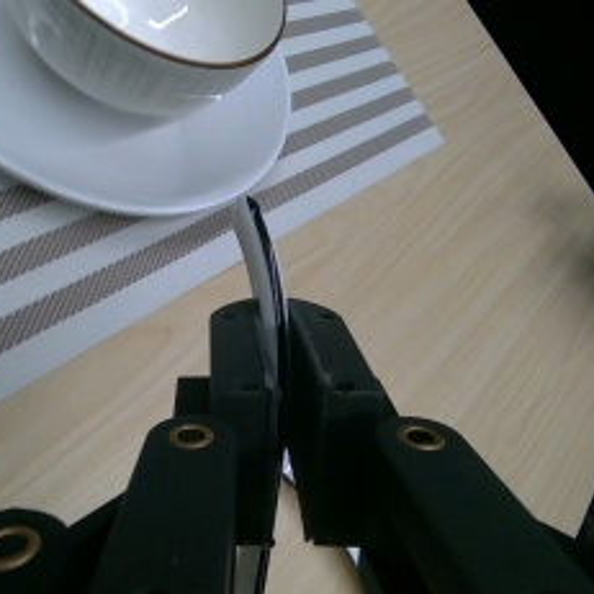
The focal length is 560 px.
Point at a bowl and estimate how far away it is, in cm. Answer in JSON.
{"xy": [155, 55], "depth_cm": 18.8}
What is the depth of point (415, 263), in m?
0.337
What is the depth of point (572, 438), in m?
0.358
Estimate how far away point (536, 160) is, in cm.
46.4
